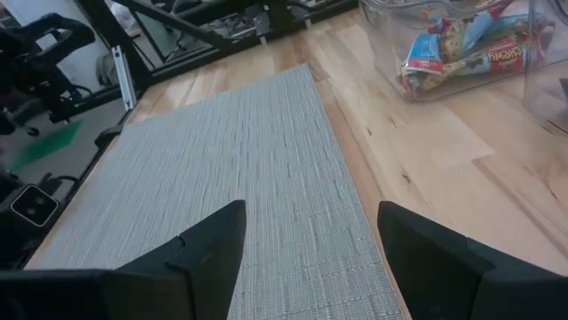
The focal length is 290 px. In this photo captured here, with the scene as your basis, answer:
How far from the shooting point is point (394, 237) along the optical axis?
0.092 meters

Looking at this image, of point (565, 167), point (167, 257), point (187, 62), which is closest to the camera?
point (167, 257)

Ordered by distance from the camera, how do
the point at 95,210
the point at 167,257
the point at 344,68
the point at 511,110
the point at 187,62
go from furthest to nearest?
the point at 187,62, the point at 344,68, the point at 95,210, the point at 511,110, the point at 167,257

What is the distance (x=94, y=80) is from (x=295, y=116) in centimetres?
413.5

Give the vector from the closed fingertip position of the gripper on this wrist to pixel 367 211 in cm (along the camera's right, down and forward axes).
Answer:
(5.8, 2.3, 12.5)

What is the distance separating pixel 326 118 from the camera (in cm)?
35.4

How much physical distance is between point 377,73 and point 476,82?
12.5cm

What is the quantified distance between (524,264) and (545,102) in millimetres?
276

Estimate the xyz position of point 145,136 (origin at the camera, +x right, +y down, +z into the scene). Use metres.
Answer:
(-0.242, -0.042, 0.495)

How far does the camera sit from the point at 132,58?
26.22 inches

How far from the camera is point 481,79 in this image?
30.2 cm

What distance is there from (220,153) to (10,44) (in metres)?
0.644

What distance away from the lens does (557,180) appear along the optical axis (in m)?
0.203

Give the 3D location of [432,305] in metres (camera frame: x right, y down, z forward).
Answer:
(0.038, 0.037, 0.073)

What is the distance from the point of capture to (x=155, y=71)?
28.36 inches

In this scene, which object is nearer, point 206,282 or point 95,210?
point 206,282

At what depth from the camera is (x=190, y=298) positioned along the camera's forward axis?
6.0cm

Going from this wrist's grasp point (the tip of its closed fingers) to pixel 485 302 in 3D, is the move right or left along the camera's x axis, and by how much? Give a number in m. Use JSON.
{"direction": "right", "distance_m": 0.029}

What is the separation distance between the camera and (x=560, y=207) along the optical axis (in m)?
0.190

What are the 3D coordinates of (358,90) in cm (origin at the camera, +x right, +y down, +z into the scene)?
(9.9, -9.3, 38.0)

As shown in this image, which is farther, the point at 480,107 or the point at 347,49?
the point at 347,49

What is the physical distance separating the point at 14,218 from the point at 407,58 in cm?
49.2

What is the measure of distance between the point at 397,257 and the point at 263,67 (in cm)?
52.3

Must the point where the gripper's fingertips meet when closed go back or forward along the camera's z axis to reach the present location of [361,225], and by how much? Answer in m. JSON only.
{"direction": "forward", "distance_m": 0.117}

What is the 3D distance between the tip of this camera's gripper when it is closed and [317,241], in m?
0.131

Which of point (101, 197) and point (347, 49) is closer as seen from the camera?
point (101, 197)

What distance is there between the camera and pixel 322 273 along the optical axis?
0.210 m
